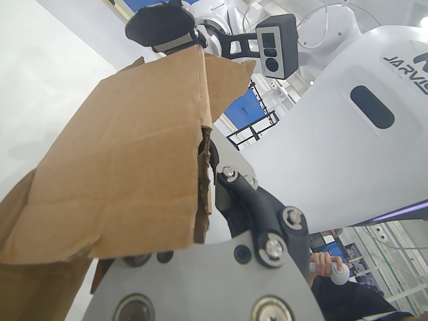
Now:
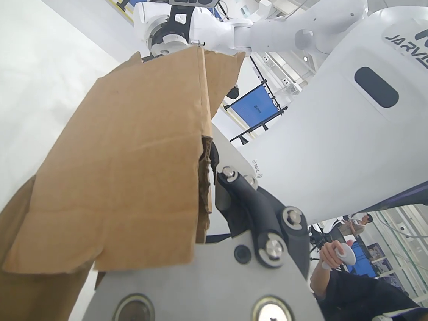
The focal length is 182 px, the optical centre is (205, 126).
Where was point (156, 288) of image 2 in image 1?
on the gripper
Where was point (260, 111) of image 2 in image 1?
[247, 113]
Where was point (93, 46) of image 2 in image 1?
[80, 43]
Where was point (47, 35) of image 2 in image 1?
[30, 30]
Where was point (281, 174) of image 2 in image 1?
[274, 186]
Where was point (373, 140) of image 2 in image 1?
[367, 159]
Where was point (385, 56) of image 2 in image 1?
[382, 77]
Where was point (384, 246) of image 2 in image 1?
[361, 246]
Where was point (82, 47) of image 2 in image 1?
[68, 43]
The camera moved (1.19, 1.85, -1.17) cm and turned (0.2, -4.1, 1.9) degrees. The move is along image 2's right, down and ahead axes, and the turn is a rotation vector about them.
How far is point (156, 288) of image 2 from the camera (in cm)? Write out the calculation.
In image 1: it moves with the camera, so can't triangulate
Estimated depth: about 5.0 cm
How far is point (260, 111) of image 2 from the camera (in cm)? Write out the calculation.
In image 1: (247, 113)
Lens distortion: small
Without the rotation = (247, 113) rotated by (-0.2, 4.1, -1.9) degrees = (260, 112)
Shift in y = 112 - 111 = 1 px, too small to triangulate
Estimated depth: about 416.9 cm
